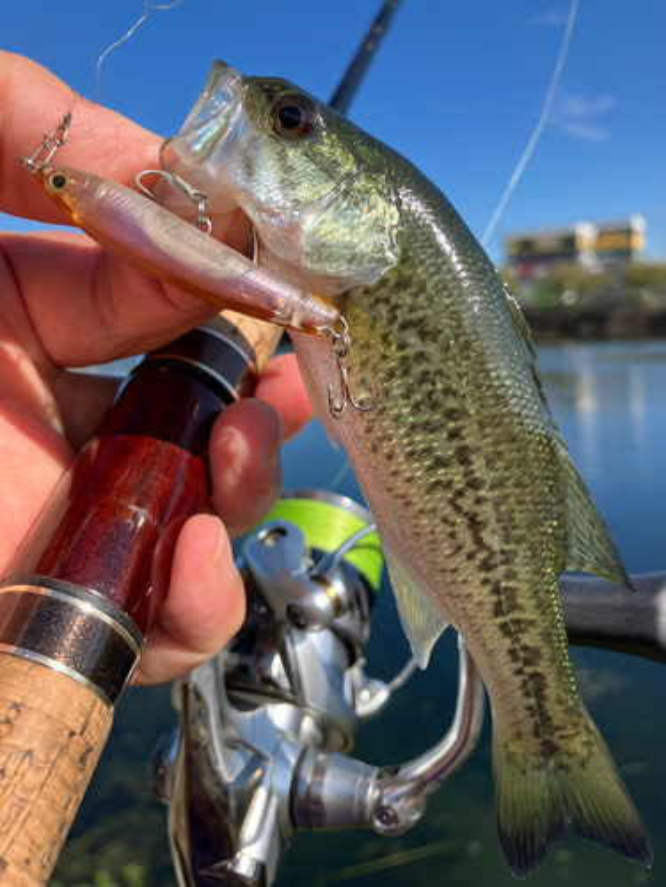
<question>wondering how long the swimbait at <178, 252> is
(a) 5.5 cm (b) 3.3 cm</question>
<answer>a</answer>
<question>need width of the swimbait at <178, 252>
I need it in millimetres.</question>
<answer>10 mm</answer>
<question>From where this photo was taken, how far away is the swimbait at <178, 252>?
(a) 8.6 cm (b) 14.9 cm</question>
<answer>b</answer>
